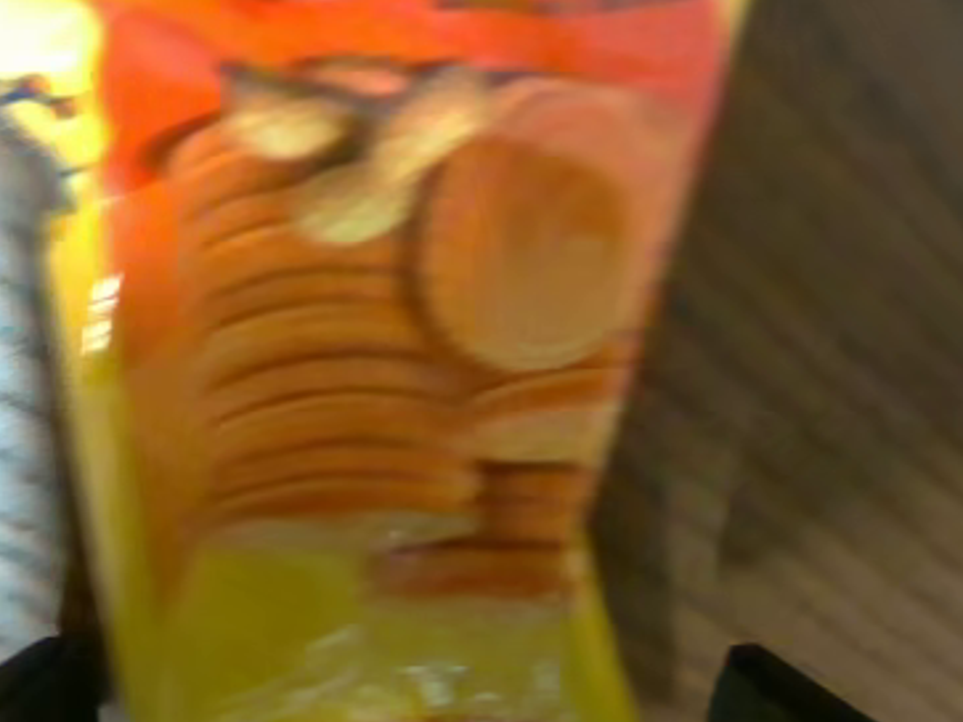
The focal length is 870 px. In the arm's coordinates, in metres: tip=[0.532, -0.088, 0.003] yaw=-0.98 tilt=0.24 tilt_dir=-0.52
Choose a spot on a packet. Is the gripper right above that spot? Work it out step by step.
Packet: at (364, 99)
Spot straight below the gripper: (388, 686)
Error right in the picture ≈ -0.005 m
Error up in the picture ≈ 0.062 m
Picture right, in the arm's axes = (cos(yaw), sin(yaw)) = (cos(-0.98), sin(-0.98)) = (0.557, -0.830)
Picture up, in the arm's axes = (-sin(yaw), cos(yaw)) = (0.830, 0.557)
Move = error right × picture right + error up × picture up = -0.005 × (0.557, -0.830) + 0.062 × (0.830, 0.557) = (0.049, 0.039) m
Target = tip + move = (0.532, -0.088) + (0.049, 0.039) = (0.581, -0.049) m
Distance to move = √(0.049² + 0.039²) = 0.063 m
Lined up (within 0.02 m)? 0.063 ≥ 0.02, so no
